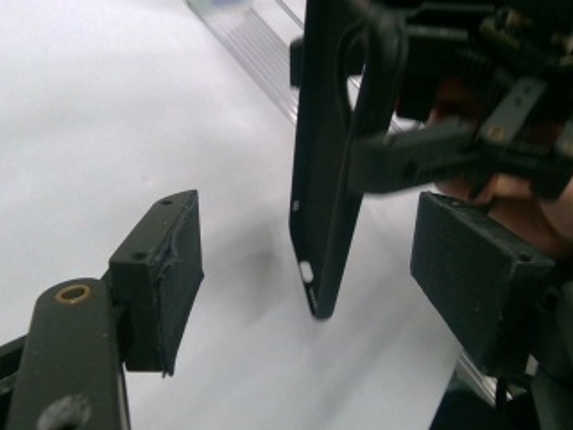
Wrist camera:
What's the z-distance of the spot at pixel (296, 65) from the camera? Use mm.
199 mm
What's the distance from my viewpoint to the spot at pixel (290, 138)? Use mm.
358 mm
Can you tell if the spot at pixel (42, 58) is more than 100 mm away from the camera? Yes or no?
Yes
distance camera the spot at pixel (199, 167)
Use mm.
282 mm
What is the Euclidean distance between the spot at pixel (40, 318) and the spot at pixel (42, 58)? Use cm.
26.8 cm
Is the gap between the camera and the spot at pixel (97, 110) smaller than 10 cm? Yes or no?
No
